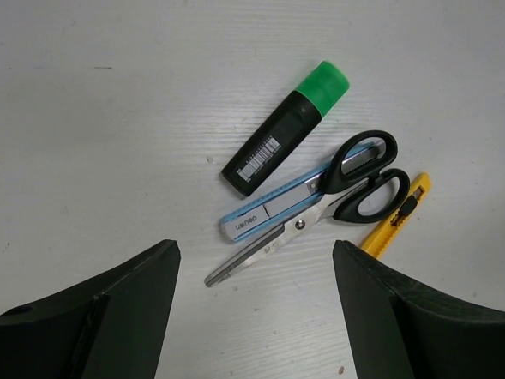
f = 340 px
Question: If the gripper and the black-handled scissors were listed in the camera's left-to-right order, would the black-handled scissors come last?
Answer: yes

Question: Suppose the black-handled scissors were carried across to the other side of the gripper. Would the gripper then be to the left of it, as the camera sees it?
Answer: no

